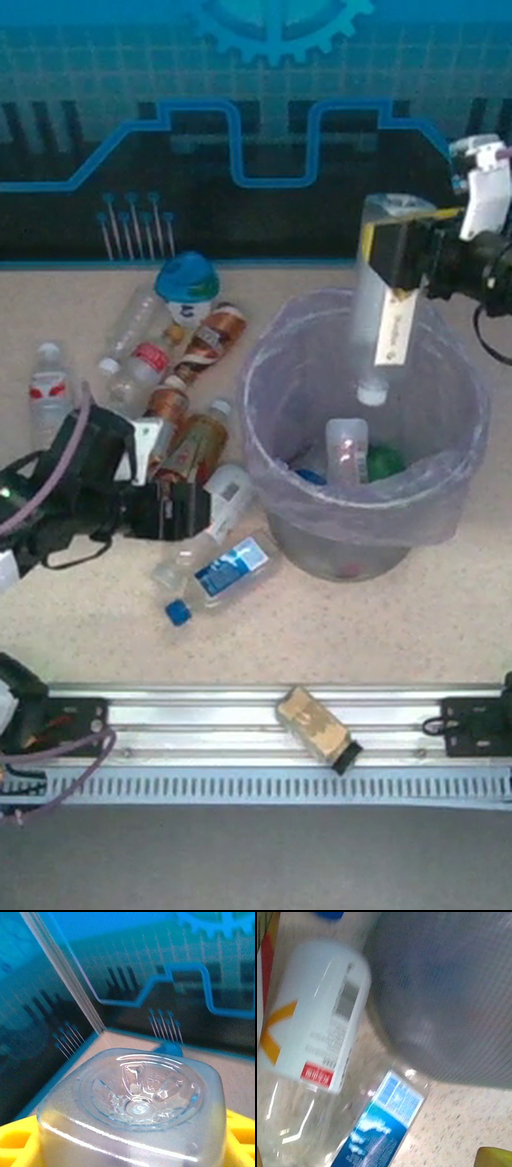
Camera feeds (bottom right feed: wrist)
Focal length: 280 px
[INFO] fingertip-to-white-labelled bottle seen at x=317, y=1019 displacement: Left by 3.3cm, up by 1.3cm, forward by 10.6cm.
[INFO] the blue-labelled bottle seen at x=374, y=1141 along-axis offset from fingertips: 8.7cm.
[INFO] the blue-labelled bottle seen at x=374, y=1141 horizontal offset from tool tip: Right by 0.5cm.
